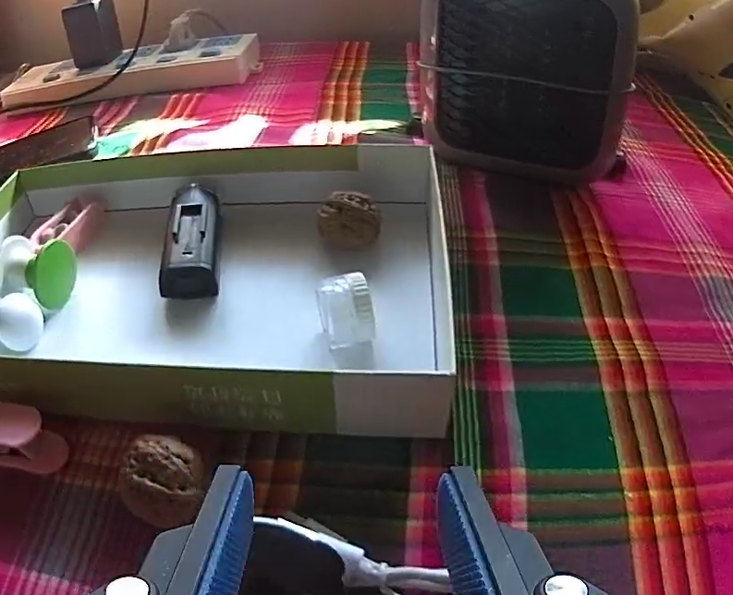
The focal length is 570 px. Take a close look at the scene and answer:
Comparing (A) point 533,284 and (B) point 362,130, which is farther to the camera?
(B) point 362,130

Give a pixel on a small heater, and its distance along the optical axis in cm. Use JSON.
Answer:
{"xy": [530, 62], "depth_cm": 27.0}

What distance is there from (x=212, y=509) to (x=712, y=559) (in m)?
0.164

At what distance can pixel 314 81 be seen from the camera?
450 mm

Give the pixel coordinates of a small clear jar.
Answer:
(345, 307)

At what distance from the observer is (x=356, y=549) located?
153mm

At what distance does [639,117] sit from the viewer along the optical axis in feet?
1.348

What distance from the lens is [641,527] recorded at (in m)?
0.165

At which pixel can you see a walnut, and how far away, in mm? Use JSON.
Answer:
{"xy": [162, 478], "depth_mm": 157}

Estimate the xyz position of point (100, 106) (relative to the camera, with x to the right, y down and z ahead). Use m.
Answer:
(-0.233, -0.174, 0.448)

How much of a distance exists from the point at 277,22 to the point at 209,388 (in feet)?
1.637

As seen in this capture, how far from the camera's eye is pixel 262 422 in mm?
190

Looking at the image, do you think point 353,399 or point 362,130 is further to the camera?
point 362,130

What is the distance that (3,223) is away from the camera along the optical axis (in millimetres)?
274

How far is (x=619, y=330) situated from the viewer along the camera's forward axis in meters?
0.232

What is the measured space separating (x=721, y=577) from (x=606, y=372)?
9.4 cm

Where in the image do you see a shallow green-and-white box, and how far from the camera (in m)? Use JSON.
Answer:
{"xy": [160, 381], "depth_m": 0.177}

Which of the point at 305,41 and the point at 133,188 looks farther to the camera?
the point at 305,41

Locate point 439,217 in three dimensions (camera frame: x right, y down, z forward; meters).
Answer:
(0.030, -0.033, 0.229)

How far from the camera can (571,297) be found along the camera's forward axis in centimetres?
24.8

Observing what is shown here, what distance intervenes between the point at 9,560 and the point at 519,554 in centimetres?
17.2

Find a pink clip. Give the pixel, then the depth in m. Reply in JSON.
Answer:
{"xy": [7, 436], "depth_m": 0.166}
